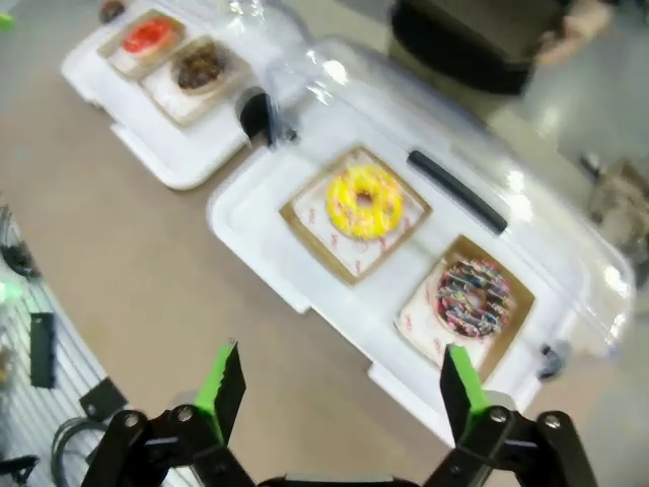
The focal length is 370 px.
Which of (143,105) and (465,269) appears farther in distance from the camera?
(143,105)

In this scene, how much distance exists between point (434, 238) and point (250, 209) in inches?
9.35

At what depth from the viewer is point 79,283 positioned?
449mm

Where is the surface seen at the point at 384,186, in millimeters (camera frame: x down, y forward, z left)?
(-80, 443, -72)

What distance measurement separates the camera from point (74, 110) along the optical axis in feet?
1.735

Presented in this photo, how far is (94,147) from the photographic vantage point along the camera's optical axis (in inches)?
19.93

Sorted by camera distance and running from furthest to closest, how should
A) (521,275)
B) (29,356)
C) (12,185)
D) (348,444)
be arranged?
(29,356) > (12,185) > (521,275) > (348,444)

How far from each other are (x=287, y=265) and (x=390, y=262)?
12.7 cm

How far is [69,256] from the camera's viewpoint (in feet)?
1.507

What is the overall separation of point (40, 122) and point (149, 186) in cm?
33.8

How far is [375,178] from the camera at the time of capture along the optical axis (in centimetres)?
44.6

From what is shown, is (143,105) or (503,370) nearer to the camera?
(503,370)

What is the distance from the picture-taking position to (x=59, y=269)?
0.454 meters

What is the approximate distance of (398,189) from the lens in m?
0.447

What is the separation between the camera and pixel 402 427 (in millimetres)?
401

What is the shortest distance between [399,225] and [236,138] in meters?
0.248

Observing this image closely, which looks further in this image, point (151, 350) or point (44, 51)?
point (44, 51)

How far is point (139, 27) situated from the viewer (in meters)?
0.530

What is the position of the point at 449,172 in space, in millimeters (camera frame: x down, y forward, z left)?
(-60, 268, -95)

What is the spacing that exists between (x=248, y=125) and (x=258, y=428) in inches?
14.85

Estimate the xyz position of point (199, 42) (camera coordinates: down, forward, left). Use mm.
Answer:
(-358, 534, 216)

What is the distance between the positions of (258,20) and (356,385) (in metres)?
0.442

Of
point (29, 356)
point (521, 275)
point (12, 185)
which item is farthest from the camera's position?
point (29, 356)
